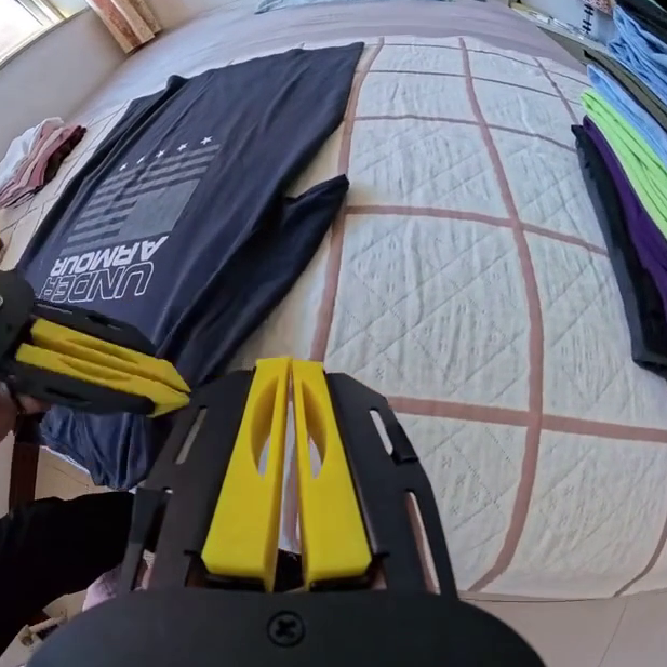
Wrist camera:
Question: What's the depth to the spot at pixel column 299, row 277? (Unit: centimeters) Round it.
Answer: 27 centimeters

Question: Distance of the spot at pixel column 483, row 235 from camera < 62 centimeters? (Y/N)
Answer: Y

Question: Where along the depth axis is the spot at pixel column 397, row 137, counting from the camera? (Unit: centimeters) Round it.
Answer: 33 centimeters

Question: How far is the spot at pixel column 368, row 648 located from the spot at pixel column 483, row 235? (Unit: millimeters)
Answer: 297 millimeters

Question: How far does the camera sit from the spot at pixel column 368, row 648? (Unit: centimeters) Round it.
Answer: 3 centimeters

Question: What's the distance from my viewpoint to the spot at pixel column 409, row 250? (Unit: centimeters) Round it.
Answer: 26 centimeters

